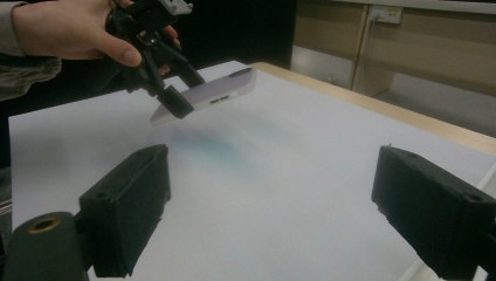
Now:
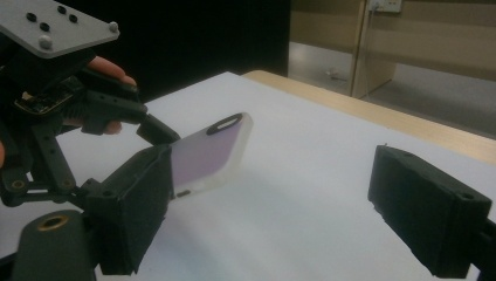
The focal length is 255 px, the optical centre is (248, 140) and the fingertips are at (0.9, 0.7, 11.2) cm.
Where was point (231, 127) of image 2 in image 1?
[246, 73]
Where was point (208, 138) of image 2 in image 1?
[231, 79]
